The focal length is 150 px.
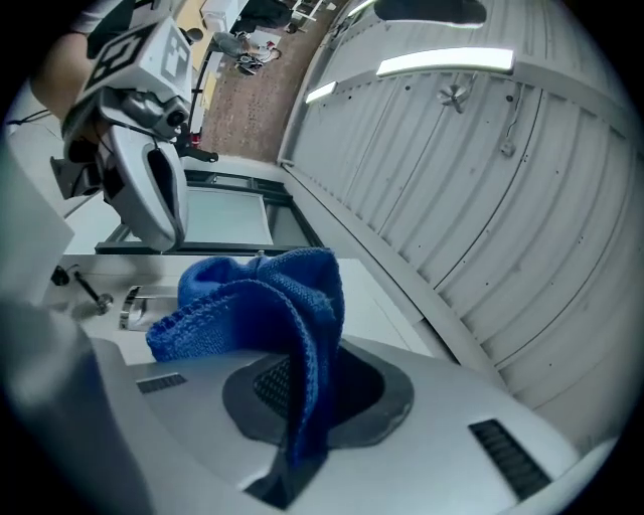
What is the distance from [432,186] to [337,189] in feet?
4.455

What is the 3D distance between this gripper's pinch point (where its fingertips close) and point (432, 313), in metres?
1.092

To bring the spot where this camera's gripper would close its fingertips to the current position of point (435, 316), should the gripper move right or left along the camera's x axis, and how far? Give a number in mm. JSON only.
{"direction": "right", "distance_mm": 742}

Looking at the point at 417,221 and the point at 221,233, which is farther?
the point at 221,233

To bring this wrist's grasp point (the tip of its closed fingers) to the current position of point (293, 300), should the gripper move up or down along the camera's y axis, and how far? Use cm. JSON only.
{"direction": "up", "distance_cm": 3.0}

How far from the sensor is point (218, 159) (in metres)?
2.812

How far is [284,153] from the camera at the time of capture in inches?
151.58

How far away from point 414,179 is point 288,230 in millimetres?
1620

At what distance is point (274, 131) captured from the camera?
3380 millimetres

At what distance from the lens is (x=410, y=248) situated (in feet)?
3.955

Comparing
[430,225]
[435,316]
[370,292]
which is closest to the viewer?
[370,292]

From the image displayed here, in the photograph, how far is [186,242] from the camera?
0.979 metres

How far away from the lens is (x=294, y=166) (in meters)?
3.796

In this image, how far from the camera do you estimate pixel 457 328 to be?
29.67 inches

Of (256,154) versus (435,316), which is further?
(256,154)

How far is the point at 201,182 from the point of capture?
2132mm

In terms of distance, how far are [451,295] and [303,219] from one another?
6.716 ft

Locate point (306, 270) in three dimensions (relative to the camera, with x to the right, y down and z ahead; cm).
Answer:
(-1.0, 0.8, 9.1)

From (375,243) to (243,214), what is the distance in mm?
1722

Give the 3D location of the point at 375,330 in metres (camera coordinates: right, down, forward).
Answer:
(0.056, 0.078, 0.149)

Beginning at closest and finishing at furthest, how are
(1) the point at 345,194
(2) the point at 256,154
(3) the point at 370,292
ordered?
(3) the point at 370,292, (1) the point at 345,194, (2) the point at 256,154

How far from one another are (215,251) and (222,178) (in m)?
2.676

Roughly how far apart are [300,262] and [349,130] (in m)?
2.604

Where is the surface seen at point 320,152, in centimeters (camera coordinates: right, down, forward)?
(-5.7, -203.1, 258.9)

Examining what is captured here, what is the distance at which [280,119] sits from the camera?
10.515 ft

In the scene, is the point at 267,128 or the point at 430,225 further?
the point at 267,128

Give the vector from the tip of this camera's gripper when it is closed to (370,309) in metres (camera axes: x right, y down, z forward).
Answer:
(0.064, 0.009, 0.066)
